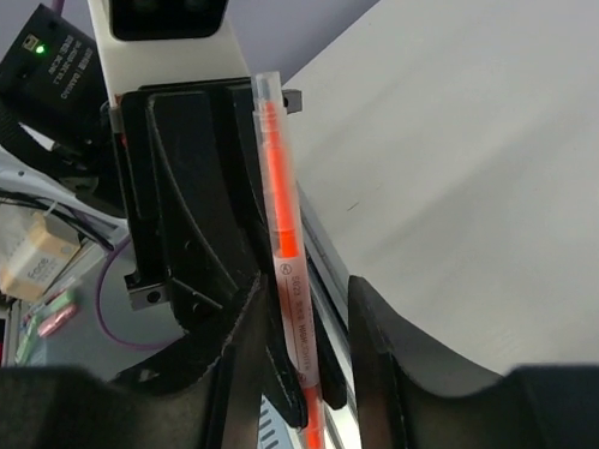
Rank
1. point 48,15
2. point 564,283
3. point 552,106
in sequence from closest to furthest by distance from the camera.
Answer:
1. point 48,15
2. point 564,283
3. point 552,106

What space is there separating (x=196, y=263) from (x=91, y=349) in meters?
0.59

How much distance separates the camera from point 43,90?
0.734 ft

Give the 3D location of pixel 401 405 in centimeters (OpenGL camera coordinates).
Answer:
(1.3, -2.3, -5.9)

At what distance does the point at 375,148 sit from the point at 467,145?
0.370ft

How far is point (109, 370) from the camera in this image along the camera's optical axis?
647mm

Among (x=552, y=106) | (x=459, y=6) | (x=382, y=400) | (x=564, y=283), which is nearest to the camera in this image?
(x=382, y=400)

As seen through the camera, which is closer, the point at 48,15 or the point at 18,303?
the point at 48,15

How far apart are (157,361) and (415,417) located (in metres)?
0.05

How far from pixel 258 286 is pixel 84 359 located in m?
0.66

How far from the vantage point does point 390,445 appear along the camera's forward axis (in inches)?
2.52

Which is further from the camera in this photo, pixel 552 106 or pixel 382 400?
pixel 552 106

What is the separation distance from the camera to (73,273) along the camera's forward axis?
32.40 inches

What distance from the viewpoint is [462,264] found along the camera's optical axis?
0.43 meters

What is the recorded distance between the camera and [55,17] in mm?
226

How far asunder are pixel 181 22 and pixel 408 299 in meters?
0.34

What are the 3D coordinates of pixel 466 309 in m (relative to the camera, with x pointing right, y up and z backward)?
(0.148, -0.075, -0.411)

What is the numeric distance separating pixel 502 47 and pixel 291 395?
501mm

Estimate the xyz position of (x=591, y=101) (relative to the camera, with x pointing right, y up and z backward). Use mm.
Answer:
(274, 116, -429)

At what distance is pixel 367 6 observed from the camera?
723 mm

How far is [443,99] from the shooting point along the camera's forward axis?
0.53 meters

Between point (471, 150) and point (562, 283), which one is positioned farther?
point (471, 150)

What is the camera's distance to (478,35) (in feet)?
1.78
